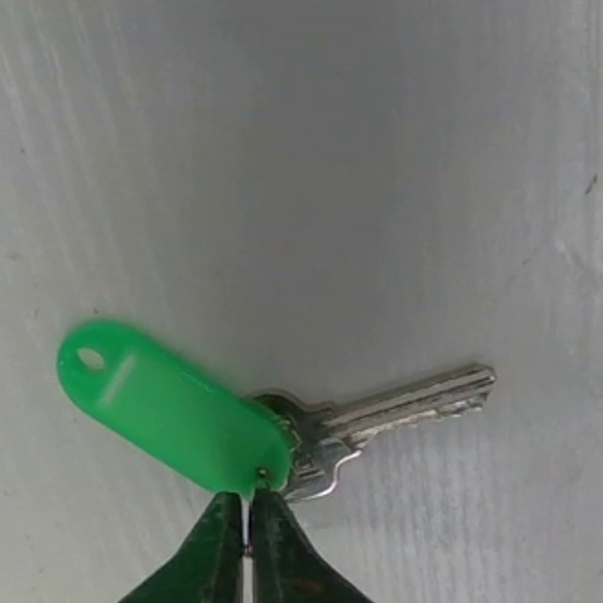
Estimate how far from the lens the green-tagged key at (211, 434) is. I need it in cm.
About 15.3cm.
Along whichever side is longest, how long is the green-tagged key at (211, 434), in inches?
About 2.0in.
